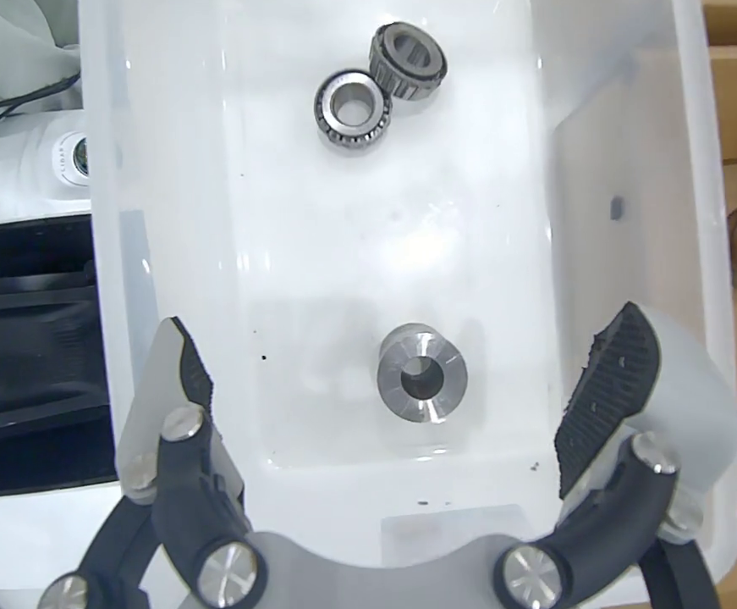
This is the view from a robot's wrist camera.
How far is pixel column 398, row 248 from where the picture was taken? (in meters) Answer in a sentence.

Its depth is about 0.213 metres.

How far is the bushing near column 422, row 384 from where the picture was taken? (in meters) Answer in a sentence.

Its depth is about 0.191 metres.

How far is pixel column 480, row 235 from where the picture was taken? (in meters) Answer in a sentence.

Its depth is about 0.211 metres.

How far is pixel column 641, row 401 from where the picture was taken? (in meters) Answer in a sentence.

Its depth is about 0.076 metres.

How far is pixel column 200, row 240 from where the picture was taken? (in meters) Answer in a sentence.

Its depth is about 0.216 metres.

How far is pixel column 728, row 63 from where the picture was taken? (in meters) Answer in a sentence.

Its depth is about 0.136 metres.

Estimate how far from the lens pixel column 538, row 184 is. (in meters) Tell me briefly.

About 0.208 metres from the camera.

